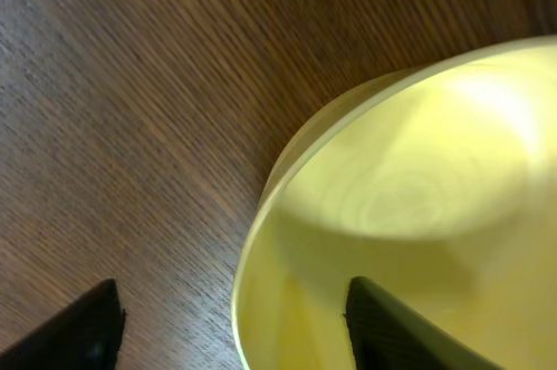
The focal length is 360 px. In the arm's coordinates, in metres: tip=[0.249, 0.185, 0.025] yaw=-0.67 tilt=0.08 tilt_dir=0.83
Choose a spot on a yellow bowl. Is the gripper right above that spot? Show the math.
Yellow bowl: pixel (429, 195)
Spot straight below the gripper: (234, 225)
Gap right in the image ≈ 0.068 m
Gap up in the image ≈ 0.013 m
Image right, in the arm's axes = (cos(yaw), sin(yaw)) = (cos(-0.67), sin(-0.67)) = (0.784, -0.621)
Image up, in the arm's axes = (-sin(yaw), cos(yaw)) = (0.621, 0.784)
Move = gap right × image right + gap up × image up = 0.068 × (0.784, -0.621) + 0.013 × (0.621, 0.784) = (0.061, -0.032) m
Target = tip + move = (0.249, 0.185) + (0.061, -0.032) = (0.310, 0.153) m
Distance to move = √(0.061² + (-0.032)²) = 0.069 m
Lined up (within 0.02 m)? 0.069 ≥ 0.02, so no
